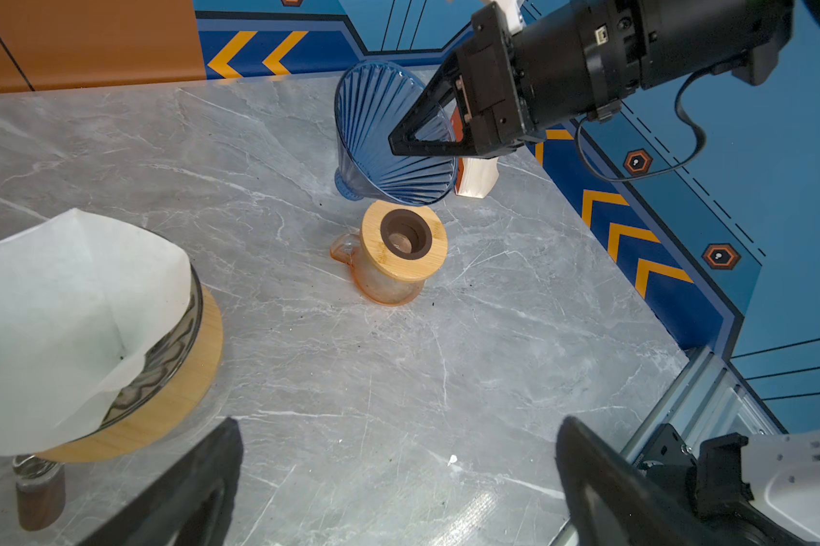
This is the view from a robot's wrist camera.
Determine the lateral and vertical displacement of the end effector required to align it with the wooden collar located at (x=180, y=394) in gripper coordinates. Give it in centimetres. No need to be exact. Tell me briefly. It's 14cm left and 9cm down.
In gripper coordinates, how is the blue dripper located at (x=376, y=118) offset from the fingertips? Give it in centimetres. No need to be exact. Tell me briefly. That's 2cm left, 6cm up and 21cm forward.
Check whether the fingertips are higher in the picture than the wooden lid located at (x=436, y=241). No.
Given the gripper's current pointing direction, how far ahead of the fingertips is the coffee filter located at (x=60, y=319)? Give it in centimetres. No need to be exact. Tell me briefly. 9cm from the fingertips.
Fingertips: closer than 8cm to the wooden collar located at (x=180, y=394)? No.
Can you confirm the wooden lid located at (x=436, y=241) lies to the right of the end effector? Yes.
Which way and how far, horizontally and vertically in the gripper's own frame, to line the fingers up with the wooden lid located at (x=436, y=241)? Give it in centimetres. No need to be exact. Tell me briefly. It's 4cm right and 7cm down in the gripper's frame.
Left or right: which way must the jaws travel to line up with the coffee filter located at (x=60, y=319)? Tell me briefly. Should be left.
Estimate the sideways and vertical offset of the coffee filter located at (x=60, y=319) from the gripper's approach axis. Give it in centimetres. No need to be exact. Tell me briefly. It's 20cm left and 3cm down.
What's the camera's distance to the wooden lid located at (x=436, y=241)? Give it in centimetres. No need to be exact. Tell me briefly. Its depth is about 36cm.
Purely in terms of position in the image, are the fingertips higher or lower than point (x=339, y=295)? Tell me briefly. The fingertips are lower in the image.
